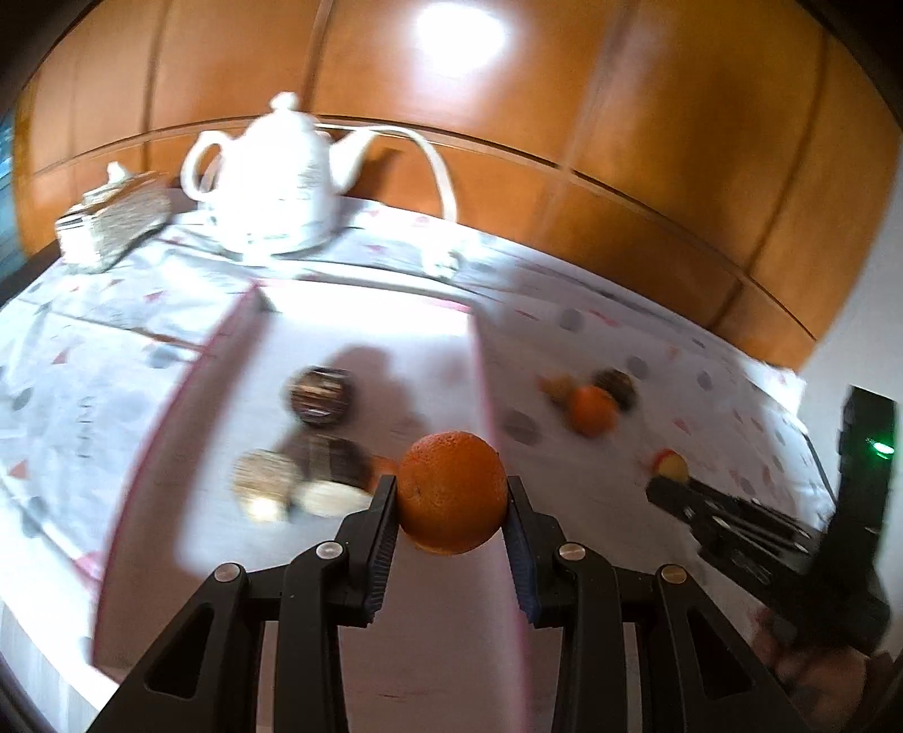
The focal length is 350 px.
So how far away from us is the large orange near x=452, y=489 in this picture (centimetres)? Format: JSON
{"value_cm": 9.8}
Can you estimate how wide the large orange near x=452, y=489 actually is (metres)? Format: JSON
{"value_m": 0.034}
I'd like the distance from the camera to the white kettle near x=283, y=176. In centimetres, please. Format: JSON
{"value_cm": 27.4}
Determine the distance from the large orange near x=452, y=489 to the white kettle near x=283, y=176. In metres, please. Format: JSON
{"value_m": 0.349}
